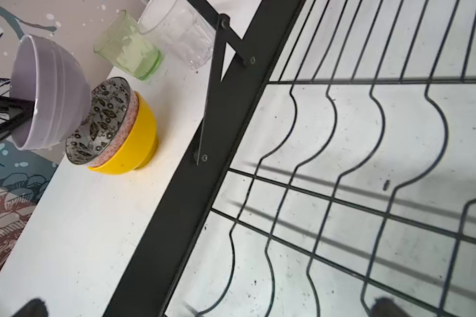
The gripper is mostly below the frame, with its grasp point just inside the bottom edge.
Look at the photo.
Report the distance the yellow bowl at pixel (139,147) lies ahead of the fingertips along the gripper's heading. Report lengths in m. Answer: 0.291 meters
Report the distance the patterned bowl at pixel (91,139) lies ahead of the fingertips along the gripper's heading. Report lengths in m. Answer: 0.337 meters
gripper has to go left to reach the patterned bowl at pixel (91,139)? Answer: Yes
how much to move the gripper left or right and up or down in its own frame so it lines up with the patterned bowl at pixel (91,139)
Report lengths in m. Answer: Left: 0.160 meters; down: 0.127 meters
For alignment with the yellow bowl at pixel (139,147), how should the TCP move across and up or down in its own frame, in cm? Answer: Left: 8.4 centimeters; down: 11.3 centimeters
